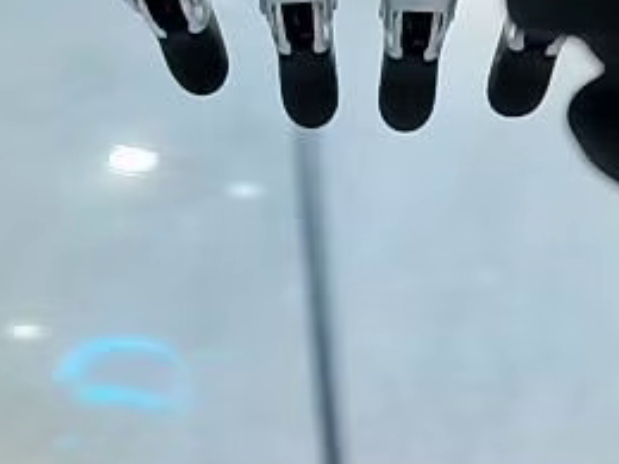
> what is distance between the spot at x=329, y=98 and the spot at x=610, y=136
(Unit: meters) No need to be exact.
0.11 meters
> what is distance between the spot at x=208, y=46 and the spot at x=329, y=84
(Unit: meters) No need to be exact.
0.03 meters
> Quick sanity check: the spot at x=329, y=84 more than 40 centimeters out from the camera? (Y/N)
N
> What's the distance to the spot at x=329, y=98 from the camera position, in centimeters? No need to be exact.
17 centimeters
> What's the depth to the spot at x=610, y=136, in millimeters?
66 millimeters
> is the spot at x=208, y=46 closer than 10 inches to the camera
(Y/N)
Y
